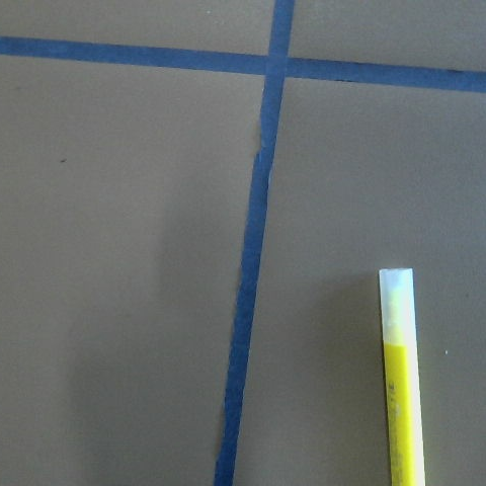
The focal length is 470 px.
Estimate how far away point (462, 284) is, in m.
0.233
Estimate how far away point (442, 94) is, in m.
0.234
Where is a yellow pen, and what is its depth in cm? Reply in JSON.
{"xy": [400, 385], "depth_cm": 23.0}
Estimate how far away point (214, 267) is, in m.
0.248
